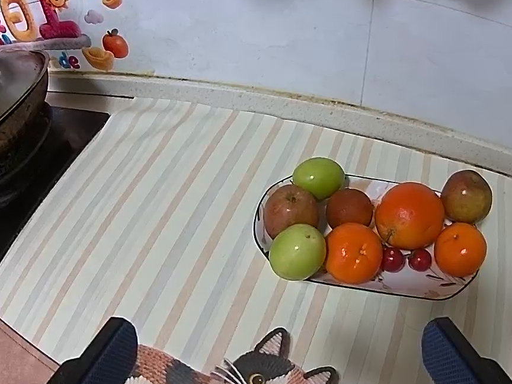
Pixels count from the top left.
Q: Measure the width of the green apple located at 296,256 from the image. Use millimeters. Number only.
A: 56
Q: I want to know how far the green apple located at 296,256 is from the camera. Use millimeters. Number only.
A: 348
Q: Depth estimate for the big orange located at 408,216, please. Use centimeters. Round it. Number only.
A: 37
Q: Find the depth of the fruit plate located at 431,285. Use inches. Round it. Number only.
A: 15
